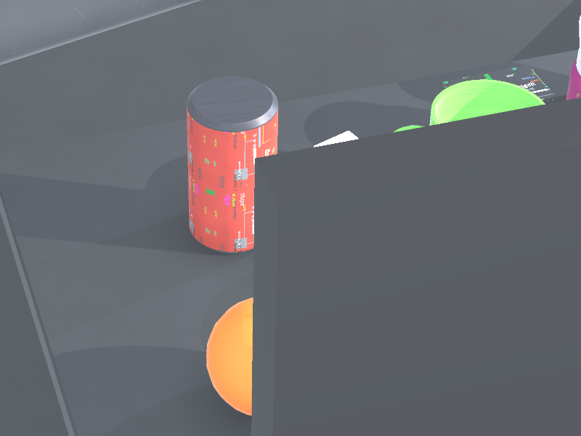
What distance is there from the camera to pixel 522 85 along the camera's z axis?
1.385m

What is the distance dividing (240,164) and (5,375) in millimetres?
817

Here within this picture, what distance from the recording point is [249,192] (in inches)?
46.03

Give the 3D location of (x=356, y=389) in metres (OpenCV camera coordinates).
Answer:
(0.019, 0.049, 0.461)

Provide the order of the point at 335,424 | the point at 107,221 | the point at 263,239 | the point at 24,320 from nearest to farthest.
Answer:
the point at 263,239, the point at 335,424, the point at 107,221, the point at 24,320

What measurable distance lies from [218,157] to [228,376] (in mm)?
180

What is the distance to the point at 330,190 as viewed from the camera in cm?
41.1

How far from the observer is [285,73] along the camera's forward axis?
5.684ft

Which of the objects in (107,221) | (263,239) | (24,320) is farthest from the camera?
(24,320)

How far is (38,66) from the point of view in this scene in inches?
63.94

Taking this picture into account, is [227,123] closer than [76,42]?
Yes

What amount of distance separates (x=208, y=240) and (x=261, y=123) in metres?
0.113

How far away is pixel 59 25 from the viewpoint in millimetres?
709

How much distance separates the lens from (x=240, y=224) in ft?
3.891

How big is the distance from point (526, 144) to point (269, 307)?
82 mm

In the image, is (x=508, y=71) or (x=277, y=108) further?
(x=508, y=71)

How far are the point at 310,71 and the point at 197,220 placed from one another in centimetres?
57.4

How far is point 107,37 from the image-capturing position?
1629mm

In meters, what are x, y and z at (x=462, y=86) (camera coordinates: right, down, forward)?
(0.130, -0.099, 1.203)

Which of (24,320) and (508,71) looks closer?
(508,71)

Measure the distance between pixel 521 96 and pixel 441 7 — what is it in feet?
1.838

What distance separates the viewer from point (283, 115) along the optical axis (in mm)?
1344

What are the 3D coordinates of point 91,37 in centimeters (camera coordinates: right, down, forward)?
(-20.1, -18.3, 162.3)
